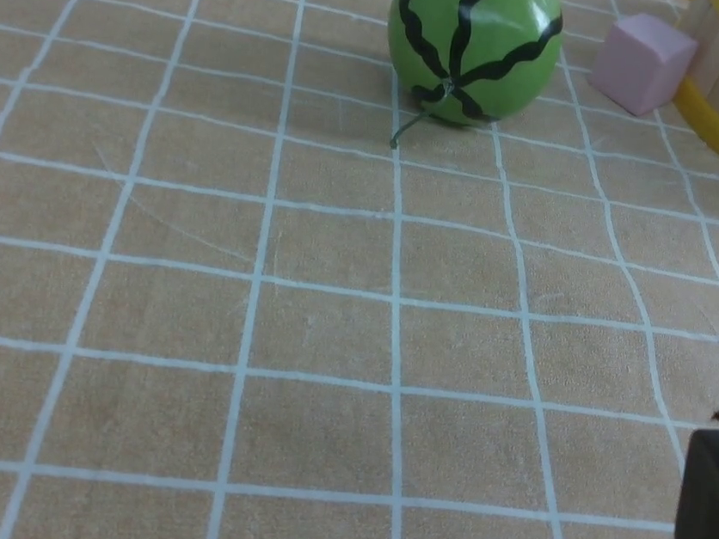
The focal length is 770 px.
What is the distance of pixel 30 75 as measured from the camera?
31.2cm

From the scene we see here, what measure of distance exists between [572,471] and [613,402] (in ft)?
0.12

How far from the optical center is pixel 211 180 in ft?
0.96

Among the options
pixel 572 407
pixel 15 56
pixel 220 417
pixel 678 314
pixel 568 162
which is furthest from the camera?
pixel 568 162

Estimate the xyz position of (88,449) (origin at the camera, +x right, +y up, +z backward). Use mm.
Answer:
(-70, -47, -211)

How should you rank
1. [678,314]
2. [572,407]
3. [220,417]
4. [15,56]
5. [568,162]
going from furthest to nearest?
[568,162]
[15,56]
[678,314]
[572,407]
[220,417]

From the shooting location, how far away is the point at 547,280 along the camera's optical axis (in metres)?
0.29

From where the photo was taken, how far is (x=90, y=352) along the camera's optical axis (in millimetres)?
232

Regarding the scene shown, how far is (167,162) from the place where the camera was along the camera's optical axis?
0.969 feet

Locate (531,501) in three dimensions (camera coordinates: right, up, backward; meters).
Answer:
(0.051, -0.069, -0.226)

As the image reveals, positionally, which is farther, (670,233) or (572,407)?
(670,233)

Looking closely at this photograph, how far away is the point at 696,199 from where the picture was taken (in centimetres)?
35.6

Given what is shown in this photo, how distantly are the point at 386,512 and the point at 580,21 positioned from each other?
1.159ft

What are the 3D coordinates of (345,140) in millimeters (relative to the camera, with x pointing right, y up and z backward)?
(-6, 54, -328)

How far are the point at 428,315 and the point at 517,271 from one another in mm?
45

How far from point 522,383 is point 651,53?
211 millimetres

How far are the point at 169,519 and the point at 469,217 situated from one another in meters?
0.17

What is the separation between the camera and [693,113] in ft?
1.32

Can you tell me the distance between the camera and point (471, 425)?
241mm

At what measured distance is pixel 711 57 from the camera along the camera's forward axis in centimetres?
38.9

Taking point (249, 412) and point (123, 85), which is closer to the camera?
point (249, 412)

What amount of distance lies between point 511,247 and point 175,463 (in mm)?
154

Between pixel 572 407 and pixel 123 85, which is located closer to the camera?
pixel 572 407
